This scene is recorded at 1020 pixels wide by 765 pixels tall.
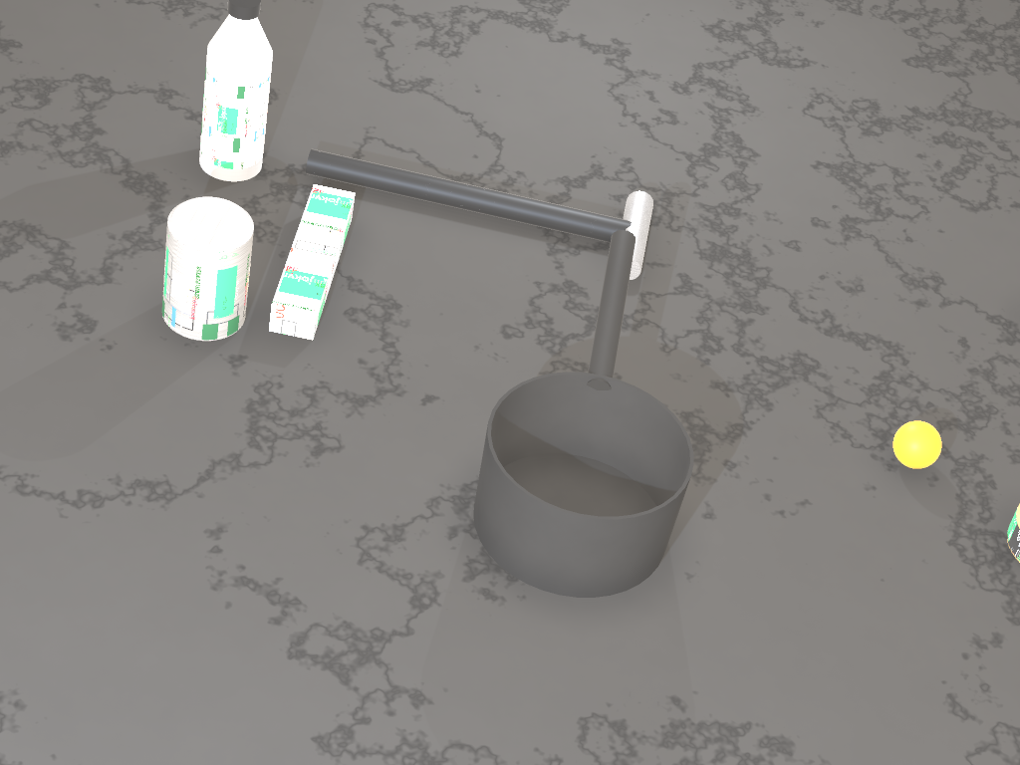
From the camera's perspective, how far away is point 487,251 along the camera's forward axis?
6.673 ft

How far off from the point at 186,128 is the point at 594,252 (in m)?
0.423

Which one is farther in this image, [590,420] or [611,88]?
[611,88]

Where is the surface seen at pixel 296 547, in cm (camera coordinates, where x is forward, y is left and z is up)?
(171.4, 17.2, -13.3)

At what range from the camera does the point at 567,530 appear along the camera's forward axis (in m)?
1.669

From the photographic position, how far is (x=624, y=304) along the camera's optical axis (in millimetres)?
1840

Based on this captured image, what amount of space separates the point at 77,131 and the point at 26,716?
28.23 inches

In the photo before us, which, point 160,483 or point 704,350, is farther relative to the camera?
point 704,350

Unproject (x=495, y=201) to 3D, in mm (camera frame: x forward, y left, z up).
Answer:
(2057, 14, 175)

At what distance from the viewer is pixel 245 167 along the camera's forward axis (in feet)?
6.711

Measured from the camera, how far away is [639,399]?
1.780 meters

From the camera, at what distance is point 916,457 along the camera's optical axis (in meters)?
1.875

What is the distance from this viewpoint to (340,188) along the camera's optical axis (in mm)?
2070

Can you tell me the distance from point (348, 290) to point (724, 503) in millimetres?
405

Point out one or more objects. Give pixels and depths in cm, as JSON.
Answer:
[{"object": "pot", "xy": [583, 468], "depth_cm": 182.8}, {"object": "hammer", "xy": [490, 200], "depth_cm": 205.7}]

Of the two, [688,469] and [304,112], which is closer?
[688,469]

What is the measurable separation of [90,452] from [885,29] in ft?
3.750

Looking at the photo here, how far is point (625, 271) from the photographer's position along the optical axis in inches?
73.13
